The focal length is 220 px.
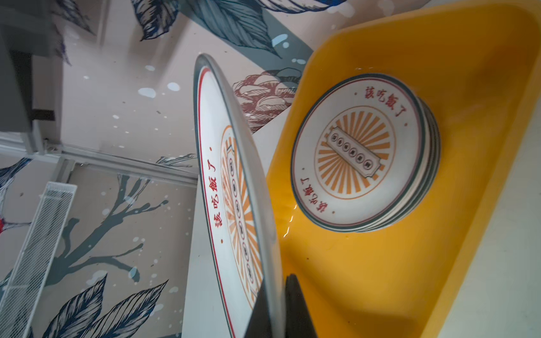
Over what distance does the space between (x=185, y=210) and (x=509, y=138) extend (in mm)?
830

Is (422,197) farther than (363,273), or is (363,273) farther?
(363,273)

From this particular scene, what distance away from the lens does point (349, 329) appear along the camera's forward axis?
26.0 centimetres

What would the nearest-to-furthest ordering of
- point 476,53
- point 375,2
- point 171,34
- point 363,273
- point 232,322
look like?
point 232,322, point 476,53, point 363,273, point 375,2, point 171,34

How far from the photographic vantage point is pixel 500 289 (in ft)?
0.575

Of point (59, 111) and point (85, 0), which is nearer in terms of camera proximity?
point (85, 0)

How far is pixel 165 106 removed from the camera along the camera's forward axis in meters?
0.496

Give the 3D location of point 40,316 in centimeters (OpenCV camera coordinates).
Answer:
(-53.4, 32.0, 53.7)

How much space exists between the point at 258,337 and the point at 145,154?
0.741 m

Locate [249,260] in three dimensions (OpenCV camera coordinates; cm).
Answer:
(-1.5, 6.4, 16.5)

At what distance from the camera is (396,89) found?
22.2 cm

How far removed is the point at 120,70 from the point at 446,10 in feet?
1.605

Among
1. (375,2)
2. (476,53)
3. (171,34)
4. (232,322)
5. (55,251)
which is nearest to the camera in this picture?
(232,322)

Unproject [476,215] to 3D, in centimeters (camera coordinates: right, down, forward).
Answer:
(14.5, 3.1, 14.5)

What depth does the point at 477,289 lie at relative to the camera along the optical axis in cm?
18.6

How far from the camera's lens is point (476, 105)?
0.679ft

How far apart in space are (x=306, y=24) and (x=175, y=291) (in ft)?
2.574

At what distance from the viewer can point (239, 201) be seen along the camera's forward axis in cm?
17.3

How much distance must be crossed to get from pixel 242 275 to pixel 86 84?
0.486 m

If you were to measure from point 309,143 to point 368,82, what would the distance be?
0.110 meters

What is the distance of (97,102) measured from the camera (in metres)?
0.482

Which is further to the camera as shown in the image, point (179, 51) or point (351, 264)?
point (179, 51)

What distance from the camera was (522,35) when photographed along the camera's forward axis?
158mm
